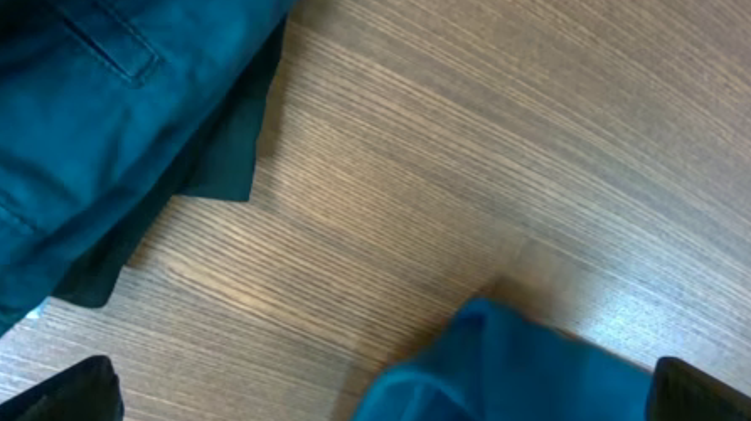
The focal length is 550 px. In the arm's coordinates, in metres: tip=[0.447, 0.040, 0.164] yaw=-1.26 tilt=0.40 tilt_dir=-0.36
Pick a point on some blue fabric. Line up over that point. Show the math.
Blue fabric: at (53, 132)
Where the gripper would land: (294, 208)
Offset right in the image ≈ -0.079 m
Offset up in the image ≈ 0.040 m
Image right, in the arm's axes = (cos(yaw), sin(yaw)) = (cos(-1.26), sin(-1.26)) = (0.306, -0.952)
Image up, in the arm's axes = (-sin(yaw), cos(yaw)) = (0.952, 0.306)
Move = offset right × image right + offset up × image up = -0.079 × (0.306, -0.952) + 0.040 × (0.952, 0.306) = (0.014, 0.087) m
New position = tip + move = (0.447, 0.040) + (0.014, 0.087) = (0.461, 0.127) m
Length of the move = √(0.014² + 0.087²) = 0.088 m
Already lined up (within 0.02 m)? 0.088 ≥ 0.02, so no
